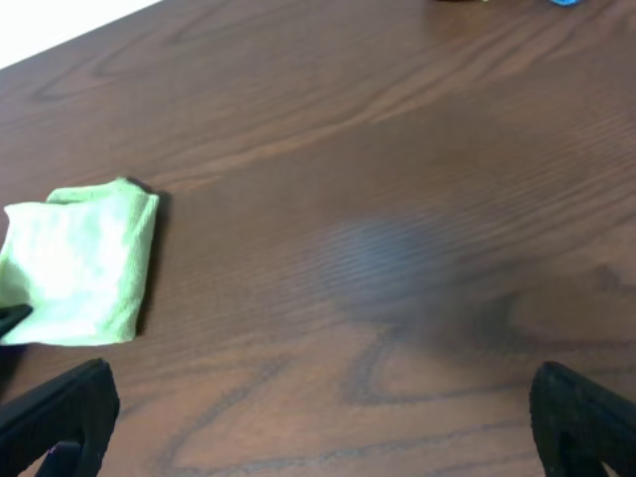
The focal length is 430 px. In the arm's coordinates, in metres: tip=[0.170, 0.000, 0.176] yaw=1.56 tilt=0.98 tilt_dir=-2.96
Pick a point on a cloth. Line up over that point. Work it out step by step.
Cloth: pixel (74, 253)
Going straight down, the gripper lands at: (407, 451)
Error right in the picture ≈ -0.256 m
Error up in the picture ≈ 0.149 m
Picture right, in the arm's axes = (cos(yaw), sin(yaw)) = (cos(1.56), sin(1.56)) = (0.011, 1.000)
Picture up, in the arm's axes = (-sin(yaw), cos(yaw)) = (-1.000, 0.011)
Move = error right × picture right + error up × picture up = -0.256 × (0.011, 1.000) + 0.149 × (-1.000, 0.011) = (-0.152, -0.254) m
Goal = tip + move = (0.170, 0.000) + (-0.152, -0.254) = (0.018, -0.254) m
Length of the move = √((-0.152)² + (-0.254)²) = 0.296 m
Already lined up (within 0.02 m)? 0.296 ≥ 0.02, so no
